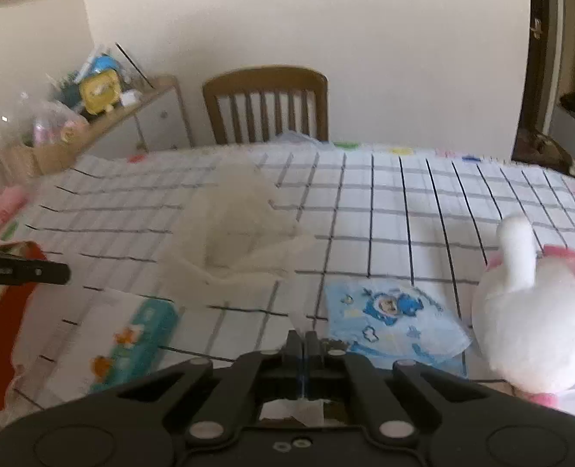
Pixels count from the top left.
At what distance from the camera does the spot at pixel (364, 225) appear? 31.9 centimeters
what's the real distance the spot at pixel (483, 113) to the spot at pixel (441, 55) 26.9 centimeters
What depth does the camera see the spot at pixel (399, 119) at? 105.4 centimeters
What is the depth value of the spot at pixel (306, 113)? 98.9 centimeters
